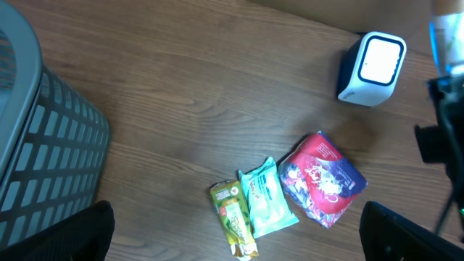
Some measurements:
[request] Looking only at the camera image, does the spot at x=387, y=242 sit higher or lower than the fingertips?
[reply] Lower
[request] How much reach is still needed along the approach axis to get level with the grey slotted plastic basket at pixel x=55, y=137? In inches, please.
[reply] About 6.1 in
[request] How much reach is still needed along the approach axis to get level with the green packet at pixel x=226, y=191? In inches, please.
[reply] About 10.1 in
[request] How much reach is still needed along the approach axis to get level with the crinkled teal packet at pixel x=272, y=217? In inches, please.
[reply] About 9.7 in
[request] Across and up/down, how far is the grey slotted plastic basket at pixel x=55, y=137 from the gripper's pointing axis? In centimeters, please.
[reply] Left 19.3 cm and down 4.5 cm
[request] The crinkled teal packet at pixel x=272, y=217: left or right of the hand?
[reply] Right
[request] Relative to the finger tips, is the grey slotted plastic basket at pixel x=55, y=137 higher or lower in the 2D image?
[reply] Higher
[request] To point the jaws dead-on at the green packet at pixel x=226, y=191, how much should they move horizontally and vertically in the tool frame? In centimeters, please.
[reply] Left 1.2 cm and down 20.6 cm
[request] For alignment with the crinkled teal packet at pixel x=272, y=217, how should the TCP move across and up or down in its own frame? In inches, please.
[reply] Right 2.9 in and down 10.2 in
